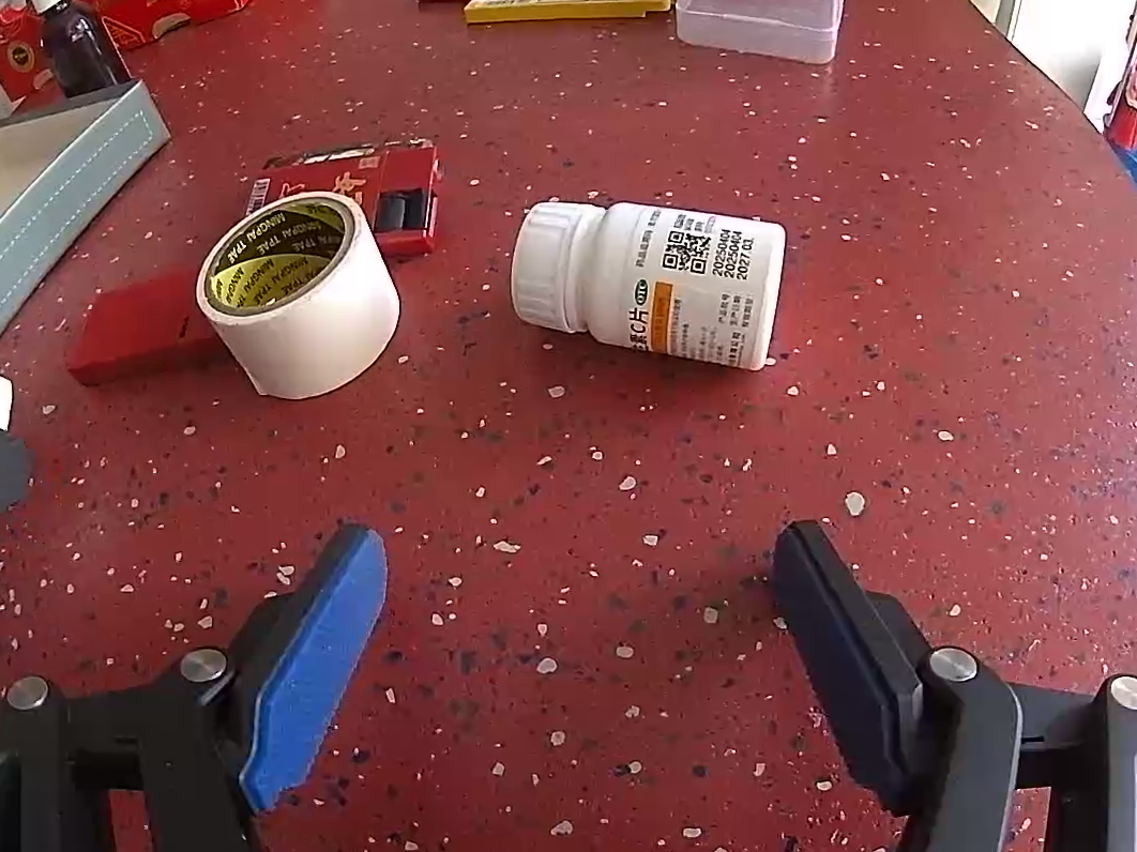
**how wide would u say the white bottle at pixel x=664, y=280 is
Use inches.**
1.2

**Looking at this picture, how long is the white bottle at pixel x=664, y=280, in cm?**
5.6

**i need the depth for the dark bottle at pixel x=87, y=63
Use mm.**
270

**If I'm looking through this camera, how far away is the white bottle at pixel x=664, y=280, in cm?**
13.1

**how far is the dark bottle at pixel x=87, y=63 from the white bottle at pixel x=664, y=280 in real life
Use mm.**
361

